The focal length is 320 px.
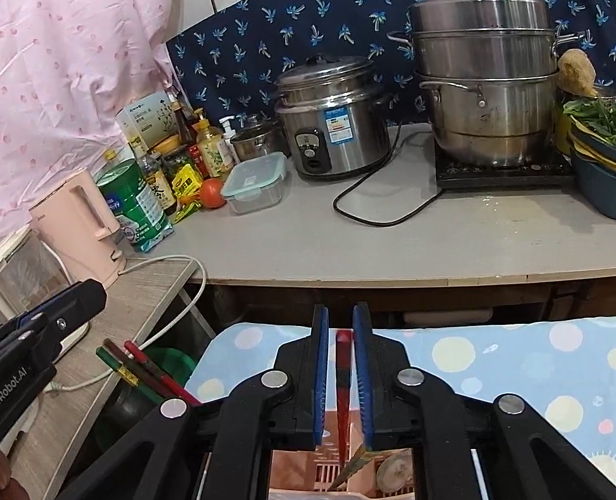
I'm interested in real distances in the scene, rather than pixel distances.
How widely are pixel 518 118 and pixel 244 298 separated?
0.72 metres

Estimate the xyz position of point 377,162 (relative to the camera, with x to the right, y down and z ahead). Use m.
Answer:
(0.159, -0.202, 0.726)

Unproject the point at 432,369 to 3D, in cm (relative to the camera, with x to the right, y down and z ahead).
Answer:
(14.6, 14.7, 35.4)

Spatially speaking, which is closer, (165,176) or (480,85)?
(480,85)

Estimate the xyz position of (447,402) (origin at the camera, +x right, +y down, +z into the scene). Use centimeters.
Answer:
(3.2, 3.6, 6.6)

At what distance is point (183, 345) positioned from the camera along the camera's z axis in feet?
2.49

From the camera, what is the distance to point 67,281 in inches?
21.50

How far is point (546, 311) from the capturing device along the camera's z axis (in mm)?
570

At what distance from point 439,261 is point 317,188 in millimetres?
376

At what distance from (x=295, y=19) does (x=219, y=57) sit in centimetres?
29.7

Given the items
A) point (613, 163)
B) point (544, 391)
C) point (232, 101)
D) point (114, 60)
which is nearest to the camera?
point (544, 391)

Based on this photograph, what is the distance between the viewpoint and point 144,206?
28.17 inches

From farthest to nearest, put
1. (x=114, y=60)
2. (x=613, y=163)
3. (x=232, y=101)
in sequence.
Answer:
(x=232, y=101) > (x=114, y=60) > (x=613, y=163)

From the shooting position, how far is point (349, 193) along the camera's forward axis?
68.1cm

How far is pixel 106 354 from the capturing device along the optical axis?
0.20m

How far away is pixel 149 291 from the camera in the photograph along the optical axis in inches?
22.07

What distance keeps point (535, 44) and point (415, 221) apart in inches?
15.00

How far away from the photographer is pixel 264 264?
0.57m

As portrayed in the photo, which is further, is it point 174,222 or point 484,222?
point 174,222

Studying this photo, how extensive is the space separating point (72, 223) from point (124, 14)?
26.47 inches

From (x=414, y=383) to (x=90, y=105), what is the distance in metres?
1.04

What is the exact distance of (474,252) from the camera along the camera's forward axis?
440 millimetres

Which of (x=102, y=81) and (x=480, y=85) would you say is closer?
(x=480, y=85)
